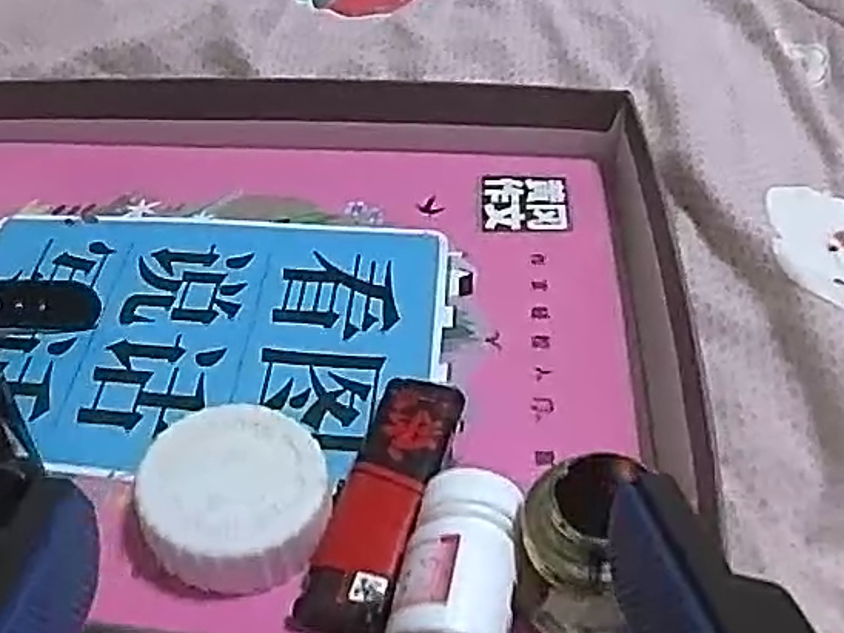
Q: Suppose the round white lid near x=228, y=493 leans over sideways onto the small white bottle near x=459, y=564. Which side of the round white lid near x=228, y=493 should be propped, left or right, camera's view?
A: right
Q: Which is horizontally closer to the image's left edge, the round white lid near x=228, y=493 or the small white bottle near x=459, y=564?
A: the round white lid
